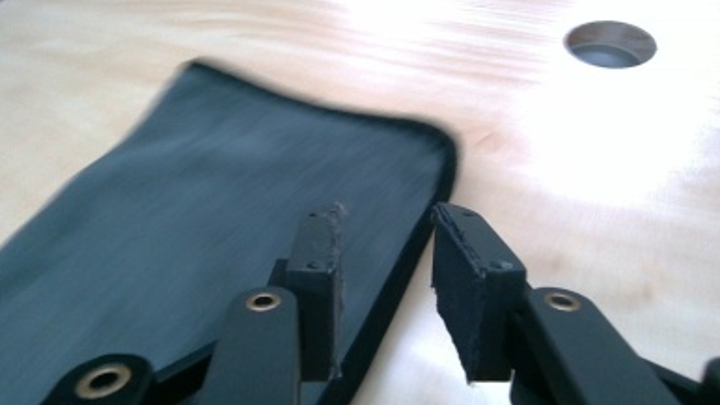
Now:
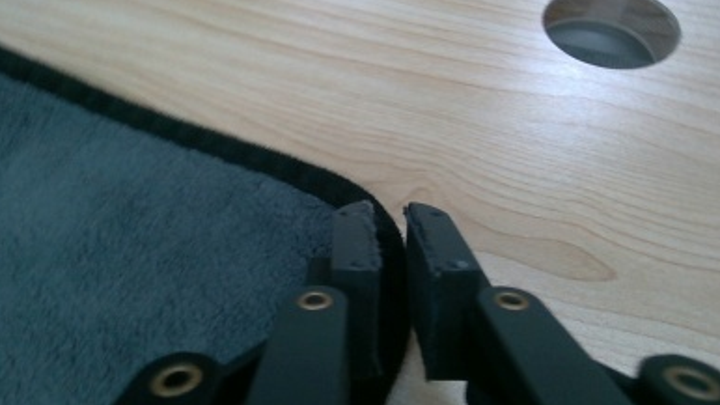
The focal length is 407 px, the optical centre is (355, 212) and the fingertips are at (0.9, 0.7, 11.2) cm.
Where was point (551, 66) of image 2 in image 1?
[573, 69]
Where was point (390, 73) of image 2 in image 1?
[465, 75]
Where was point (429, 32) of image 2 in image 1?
[489, 50]
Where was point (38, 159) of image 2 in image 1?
[235, 126]
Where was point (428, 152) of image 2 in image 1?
[493, 117]
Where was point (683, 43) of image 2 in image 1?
[660, 54]
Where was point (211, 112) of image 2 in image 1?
[351, 99]
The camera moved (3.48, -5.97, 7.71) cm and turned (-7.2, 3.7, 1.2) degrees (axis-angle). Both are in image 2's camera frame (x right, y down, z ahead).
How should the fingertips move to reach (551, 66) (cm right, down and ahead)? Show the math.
Same point in image 1: (573, 69)
Lens distortion: small
Corrected for the turn = (573, 69) rotated by (7.2, -3.7, -1.2) degrees = (547, 10)
Disparity in y = 10 - 66 = -56 px
Pixels from centre = 10 - 212 = -202 px
Depth = (focal length × move down - pixels from centre × move ahead) / disparity = (407 × (-5.97) - (-202) × 7.71) / (-56) = (-2429.79 - (-1557.42)) / (-56) = -872.37 / (-56) = 15.6 cm
Right of the camera = (x - centre x) × depth / focal length = (551 - 355) × 15.6 / 407 = 7.5 cm
Down from the camera = (y - centre y) × depth / focal length = (66 - 212) × 15.6 / 407 = -5.6 cm
From the fingertips = (right, down, depth) - fingertips = (7.5, -5.6, 15.6) - (0.9, 0.7, 11.2) = (6.6, -6.3, 4.4) cm
Between the fingers? no
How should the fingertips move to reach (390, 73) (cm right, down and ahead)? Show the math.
Same point in image 1: (465, 75)
Lens distortion: small
Corrected for the turn = (465, 75) rotated by (7.2, -3.7, -1.2) degrees = (439, 16)
Disparity in y = 16 - 73 = -57 px
Pixels from centre = 16 - 212 = -196 px
Depth = (focal length × move down - pixels from centre × move ahead) / disparity = (407 × (-5.97) - (-196) × 7.71) / (-57) = (-2429.79 - (-1511.16)) / (-57) = -918.63 / (-57) = 16.1 cm
Right of the camera = (x - centre x) × depth / focal length = (390 - 355) × 16.1 / 407 = 1.4 cm
Down from the camera = (y - centre y) × depth / focal length = (73 - 212) × 16.1 / 407 = -5.5 cm
From the fingertips = (right, down, depth) - fingertips = (1.4, -5.5, 16.1) - (0.9, 0.7, 11.2) = (0.5, -6.2, 4.9) cm
Between the fingers? no
